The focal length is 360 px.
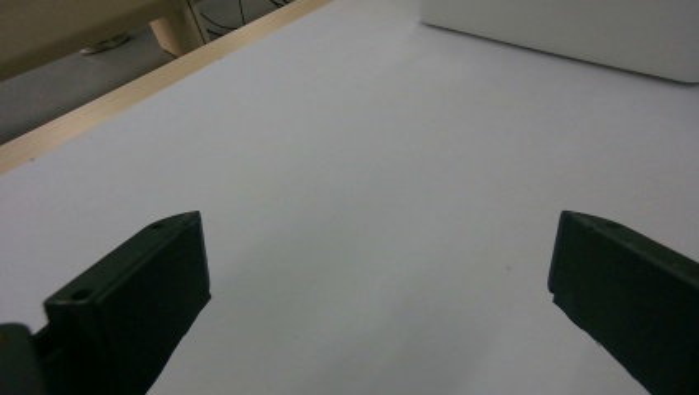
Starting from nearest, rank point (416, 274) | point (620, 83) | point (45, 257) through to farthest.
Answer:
1. point (416, 274)
2. point (45, 257)
3. point (620, 83)

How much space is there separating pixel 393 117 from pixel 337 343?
0.614 ft

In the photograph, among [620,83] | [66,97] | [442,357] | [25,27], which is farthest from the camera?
[66,97]

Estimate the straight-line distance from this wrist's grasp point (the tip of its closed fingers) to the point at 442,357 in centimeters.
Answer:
9.7

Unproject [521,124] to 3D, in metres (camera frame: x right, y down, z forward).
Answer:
(0.134, -0.057, 0.277)

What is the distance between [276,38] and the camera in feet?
1.369

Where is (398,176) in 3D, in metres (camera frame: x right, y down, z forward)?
(0.034, -0.015, 0.252)

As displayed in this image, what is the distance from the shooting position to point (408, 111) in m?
0.302

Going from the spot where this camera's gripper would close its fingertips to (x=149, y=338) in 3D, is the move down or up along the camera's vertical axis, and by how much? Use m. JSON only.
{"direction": "down", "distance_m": 0.019}

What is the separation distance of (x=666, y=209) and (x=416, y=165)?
6.00 inches

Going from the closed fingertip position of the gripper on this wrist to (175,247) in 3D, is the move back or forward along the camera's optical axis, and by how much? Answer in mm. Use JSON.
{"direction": "back", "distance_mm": 37}

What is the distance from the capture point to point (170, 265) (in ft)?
0.245

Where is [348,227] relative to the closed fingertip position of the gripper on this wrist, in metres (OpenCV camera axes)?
(-0.010, 0.012, 0.113)

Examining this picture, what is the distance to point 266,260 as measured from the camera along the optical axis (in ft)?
0.710

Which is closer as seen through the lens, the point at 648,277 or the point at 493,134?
the point at 648,277

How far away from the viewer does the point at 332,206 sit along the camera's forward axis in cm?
24.0

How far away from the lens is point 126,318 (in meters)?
0.062

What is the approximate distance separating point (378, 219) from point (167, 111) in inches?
9.41

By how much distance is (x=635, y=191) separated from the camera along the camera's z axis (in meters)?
0.223

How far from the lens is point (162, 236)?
0.076 metres

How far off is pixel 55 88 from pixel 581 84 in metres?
2.358

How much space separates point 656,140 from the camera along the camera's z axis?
0.822ft

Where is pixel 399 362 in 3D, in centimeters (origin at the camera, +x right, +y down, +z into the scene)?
(2.4, 7.9, 17.1)

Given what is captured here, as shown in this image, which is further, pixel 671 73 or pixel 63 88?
pixel 63 88

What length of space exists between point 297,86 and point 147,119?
143 millimetres

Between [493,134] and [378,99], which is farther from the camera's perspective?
[378,99]

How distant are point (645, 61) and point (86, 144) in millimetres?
474
